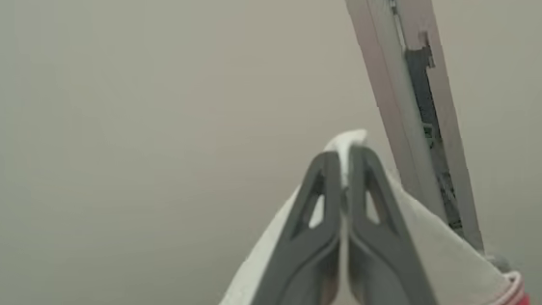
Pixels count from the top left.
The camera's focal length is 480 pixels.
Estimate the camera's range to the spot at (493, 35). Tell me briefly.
Its depth is about 33.3 centimeters.
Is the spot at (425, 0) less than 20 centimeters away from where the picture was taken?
no
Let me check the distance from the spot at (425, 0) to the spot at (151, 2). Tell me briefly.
Around 22.9 centimeters.
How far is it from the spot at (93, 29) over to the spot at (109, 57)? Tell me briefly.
2.8 centimeters
